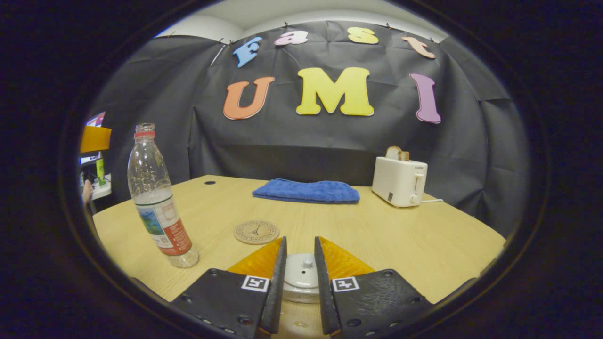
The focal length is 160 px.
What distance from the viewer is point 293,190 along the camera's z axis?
1.785ft

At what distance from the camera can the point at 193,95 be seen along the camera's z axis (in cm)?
68.3

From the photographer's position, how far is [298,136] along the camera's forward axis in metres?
0.69

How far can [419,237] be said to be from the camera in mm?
235

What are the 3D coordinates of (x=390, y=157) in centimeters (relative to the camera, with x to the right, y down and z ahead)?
(35.1, -6.9, 53.2)

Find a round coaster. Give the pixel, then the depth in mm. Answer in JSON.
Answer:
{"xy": [256, 231], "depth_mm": 279}

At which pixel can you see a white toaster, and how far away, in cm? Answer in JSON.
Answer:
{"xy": [399, 181], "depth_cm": 41.6}

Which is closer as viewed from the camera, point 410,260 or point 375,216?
point 410,260

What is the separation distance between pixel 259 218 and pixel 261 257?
270 millimetres

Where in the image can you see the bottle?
[157,211]

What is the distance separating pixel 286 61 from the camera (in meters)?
0.67

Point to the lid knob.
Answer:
[306, 261]

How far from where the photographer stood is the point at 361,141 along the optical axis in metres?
0.64

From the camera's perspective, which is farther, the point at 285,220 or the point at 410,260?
the point at 285,220

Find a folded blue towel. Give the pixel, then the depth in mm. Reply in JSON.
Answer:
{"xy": [305, 191], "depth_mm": 531}

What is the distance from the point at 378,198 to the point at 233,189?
57.3cm

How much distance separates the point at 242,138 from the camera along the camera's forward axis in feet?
2.44

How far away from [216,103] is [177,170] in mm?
528

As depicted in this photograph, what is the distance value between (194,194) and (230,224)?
0.938ft

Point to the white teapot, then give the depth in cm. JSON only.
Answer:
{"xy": [301, 282], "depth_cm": 7.9}

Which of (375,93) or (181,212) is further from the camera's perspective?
(375,93)

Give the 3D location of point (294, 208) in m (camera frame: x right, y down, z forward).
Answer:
(-0.026, 0.121, 0.437)

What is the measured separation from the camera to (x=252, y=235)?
0.26m
